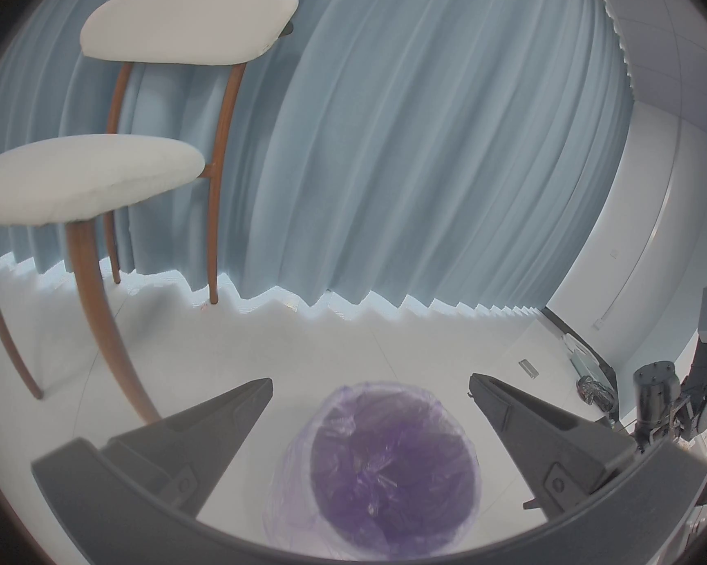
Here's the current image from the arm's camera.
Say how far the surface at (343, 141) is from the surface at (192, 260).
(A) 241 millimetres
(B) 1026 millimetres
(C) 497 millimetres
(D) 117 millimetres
C

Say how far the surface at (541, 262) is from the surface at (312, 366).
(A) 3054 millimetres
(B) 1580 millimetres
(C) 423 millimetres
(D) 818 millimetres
B

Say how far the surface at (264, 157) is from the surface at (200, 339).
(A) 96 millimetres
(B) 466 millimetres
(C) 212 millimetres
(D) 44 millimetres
B

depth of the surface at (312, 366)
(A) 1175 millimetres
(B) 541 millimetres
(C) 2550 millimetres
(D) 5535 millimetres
B

